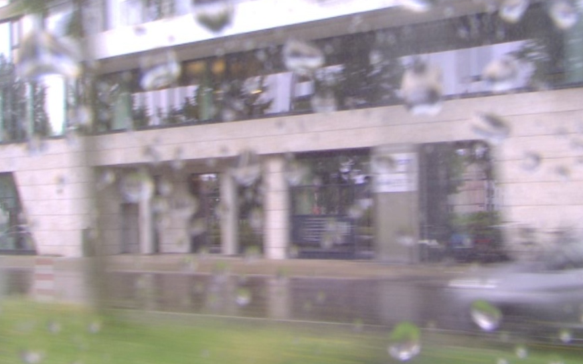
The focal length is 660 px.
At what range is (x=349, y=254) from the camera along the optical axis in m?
21.0

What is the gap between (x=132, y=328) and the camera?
7345 millimetres

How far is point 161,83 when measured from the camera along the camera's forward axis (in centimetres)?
2822

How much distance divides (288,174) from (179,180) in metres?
6.70

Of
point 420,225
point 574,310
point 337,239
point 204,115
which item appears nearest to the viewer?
point 420,225

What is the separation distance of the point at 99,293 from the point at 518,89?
13937mm

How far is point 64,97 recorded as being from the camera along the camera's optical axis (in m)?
28.5

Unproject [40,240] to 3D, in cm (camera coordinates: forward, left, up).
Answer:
(2857, 1039, -240)

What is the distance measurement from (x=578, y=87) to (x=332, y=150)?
7835 mm

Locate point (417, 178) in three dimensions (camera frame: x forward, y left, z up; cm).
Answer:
(433, -84, 2)

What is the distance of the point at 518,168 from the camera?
17.6m

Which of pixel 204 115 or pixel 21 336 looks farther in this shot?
pixel 204 115

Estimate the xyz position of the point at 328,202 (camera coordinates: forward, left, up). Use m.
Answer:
(24.82, -1.46, -0.76)

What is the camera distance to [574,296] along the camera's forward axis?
626cm

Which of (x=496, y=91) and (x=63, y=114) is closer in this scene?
(x=496, y=91)

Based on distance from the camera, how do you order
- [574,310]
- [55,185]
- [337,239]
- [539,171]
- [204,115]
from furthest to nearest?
1. [55,185]
2. [204,115]
3. [337,239]
4. [539,171]
5. [574,310]

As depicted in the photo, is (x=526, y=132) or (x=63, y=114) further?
(x=63, y=114)

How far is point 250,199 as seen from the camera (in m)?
30.4

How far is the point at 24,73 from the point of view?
1169 inches

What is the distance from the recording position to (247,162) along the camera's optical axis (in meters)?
25.5

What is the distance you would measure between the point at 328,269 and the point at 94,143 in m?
11.1

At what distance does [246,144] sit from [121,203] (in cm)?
816

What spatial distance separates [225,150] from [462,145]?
332 inches
